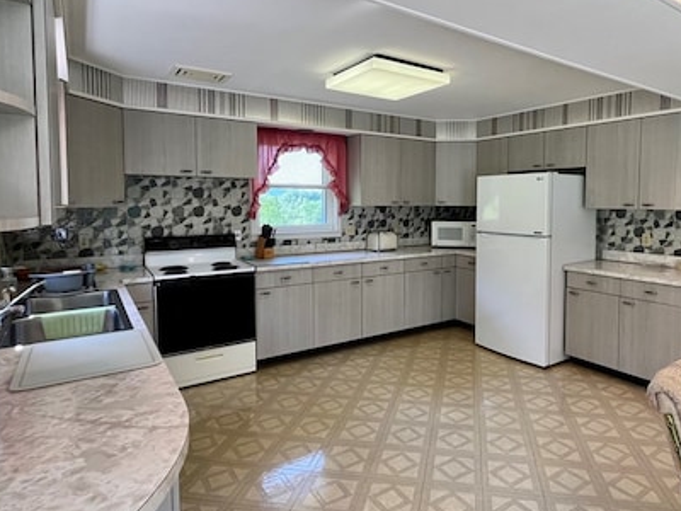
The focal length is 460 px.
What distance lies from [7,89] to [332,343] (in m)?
3.46

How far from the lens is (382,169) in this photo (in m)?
4.78

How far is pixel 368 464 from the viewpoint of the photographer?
8.48 ft

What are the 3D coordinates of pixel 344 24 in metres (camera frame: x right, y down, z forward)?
(0.03, -1.21, 2.32)

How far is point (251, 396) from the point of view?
3.53m

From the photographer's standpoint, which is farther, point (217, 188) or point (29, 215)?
point (217, 188)

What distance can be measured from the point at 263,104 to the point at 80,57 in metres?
1.37

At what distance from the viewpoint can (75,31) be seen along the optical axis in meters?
2.62

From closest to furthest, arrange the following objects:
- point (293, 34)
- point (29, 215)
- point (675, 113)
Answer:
point (29, 215), point (293, 34), point (675, 113)

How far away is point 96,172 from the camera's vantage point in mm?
3362

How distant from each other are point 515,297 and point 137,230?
3246mm

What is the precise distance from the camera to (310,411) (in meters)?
3.24

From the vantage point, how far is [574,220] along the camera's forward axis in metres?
3.75

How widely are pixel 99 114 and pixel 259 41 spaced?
142 centimetres

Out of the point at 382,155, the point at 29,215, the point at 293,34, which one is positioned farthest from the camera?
the point at 382,155

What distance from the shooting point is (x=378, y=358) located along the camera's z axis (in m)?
4.21

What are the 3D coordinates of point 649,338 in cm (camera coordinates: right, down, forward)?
(231, 62, 318)

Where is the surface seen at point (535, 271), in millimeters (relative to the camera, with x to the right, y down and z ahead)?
(1664, 132, 3691)

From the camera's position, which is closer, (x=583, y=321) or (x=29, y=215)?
(x=29, y=215)

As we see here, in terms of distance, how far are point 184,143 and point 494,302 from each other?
9.86ft

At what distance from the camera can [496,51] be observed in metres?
2.62

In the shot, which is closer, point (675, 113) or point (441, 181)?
point (675, 113)

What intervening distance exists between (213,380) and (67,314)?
146 cm
